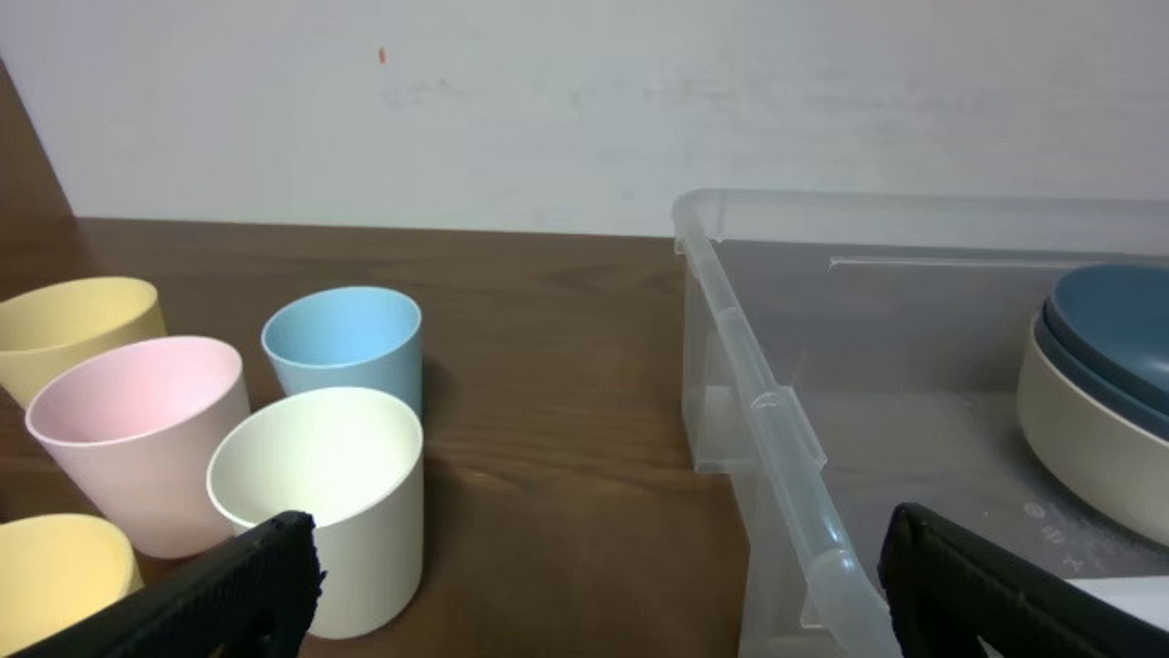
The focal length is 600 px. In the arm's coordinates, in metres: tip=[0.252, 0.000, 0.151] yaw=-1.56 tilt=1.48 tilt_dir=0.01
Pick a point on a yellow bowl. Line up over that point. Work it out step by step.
Yellow bowl: pixel (66, 554)
Spot straight below the gripper: below the picture
Gap right in the picture ≈ -0.172 m
Gap up in the picture ≈ 0.066 m
Picture right, in the arm's axes = (cos(yaw), sin(yaw)) = (cos(-1.56), sin(-1.56)) = (0.011, -1.000)
Picture up, in the arm's axes = (-sin(yaw), cos(yaw)) = (1.000, 0.011)
Move = gap right × picture right + gap up × picture up = -0.172 × (0.011, -1.000) + 0.066 × (1.000, 0.011) = (0.064, 0.173) m
Goal = tip + move = (0.252, 0.000) + (0.064, 0.173) = (0.316, 0.173) m
Length of the move = √(0.064² + 0.173²) = 0.184 m
Already lined up (within 0.02 m)? 0.184 ≥ 0.02, so no
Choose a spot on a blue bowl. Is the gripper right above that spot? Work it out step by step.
Blue bowl: pixel (1089, 382)
Spot straight below the gripper: below the picture
Gap right in the picture ≈ 0.238 m
Gap up in the picture ≈ 0.157 m
Picture right, in the arm's axes = (cos(yaw), sin(yaw)) = (cos(-1.56), sin(-1.56)) = (0.011, -1.000)
Picture up, in the arm's axes = (-sin(yaw), cos(yaw)) = (1.000, 0.011)
Move = gap right × picture right + gap up × picture up = 0.238 × (0.011, -1.000) + 0.157 × (1.000, 0.011) = (0.160, -0.236) m
Goal = tip + move = (0.252, 0.000) + (0.160, -0.236) = (0.412, -0.236) m
Length of the move = √(0.160² + (-0.236)²) = 0.285 m
Lined up (within 0.02 m)? 0.285 ≥ 0.02, so no
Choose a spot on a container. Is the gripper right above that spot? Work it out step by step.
Container: pixel (866, 295)
Spot straight below the gripper: below the picture
Gap right in the picture ≈ 0.168 m
Gap up in the picture ≈ 0.244 m
Picture right, in the arm's axes = (cos(yaw), sin(yaw)) = (cos(-1.56), sin(-1.56)) = (0.011, -1.000)
Picture up, in the arm's axes = (-sin(yaw), cos(yaw)) = (1.000, 0.011)
Move = gap right × picture right + gap up × picture up = 0.168 × (0.011, -1.000) + 0.244 × (1.000, 0.011) = (0.246, -0.165) m
Goal = tip + move = (0.252, 0.000) + (0.246, -0.165) = (0.498, -0.165) m
Length of the move = √(0.246² + (-0.165)²) = 0.296 m
Lined up (within 0.02 m)? 0.296 ≥ 0.02, so no
